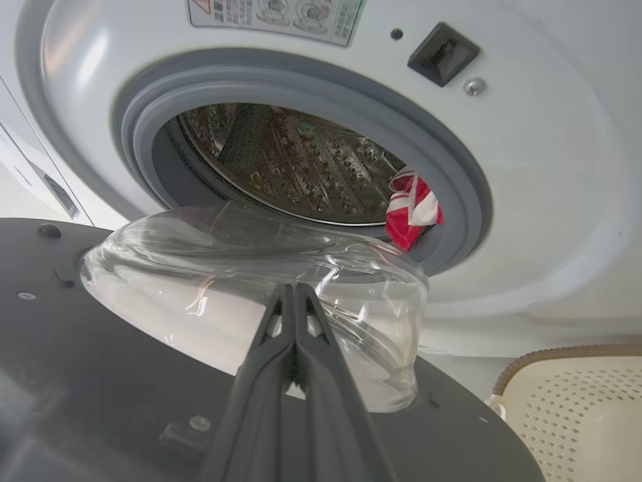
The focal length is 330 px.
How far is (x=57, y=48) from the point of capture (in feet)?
0.650

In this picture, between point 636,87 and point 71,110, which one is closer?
point 636,87

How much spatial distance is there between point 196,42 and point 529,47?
0.527 feet

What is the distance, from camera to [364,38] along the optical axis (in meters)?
0.161

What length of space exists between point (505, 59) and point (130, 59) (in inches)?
8.22

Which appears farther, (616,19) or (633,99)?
(633,99)

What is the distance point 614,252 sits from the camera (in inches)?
9.93

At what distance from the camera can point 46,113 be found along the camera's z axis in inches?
9.94

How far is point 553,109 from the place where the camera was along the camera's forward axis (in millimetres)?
172

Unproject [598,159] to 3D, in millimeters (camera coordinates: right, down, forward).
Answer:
(147, -43, 190)

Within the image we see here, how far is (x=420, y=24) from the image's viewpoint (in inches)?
5.96

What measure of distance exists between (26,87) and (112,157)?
0.094 meters

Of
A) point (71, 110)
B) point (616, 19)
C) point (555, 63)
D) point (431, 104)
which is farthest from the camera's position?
point (71, 110)

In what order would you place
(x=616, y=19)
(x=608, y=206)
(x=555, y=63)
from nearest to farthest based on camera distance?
(x=616, y=19) < (x=555, y=63) < (x=608, y=206)

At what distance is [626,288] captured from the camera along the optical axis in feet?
0.929

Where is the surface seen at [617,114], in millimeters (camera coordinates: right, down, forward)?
(137, -58, 166)

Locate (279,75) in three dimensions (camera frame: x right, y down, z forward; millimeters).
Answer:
(-24, -91, 186)

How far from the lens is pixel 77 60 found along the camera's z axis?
0.207 metres

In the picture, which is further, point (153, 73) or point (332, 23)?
point (153, 73)

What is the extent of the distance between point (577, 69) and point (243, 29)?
0.502 ft

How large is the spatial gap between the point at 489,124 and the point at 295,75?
10.6 centimetres

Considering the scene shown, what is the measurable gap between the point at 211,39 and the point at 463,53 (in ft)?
0.414

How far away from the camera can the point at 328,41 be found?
0.166 meters
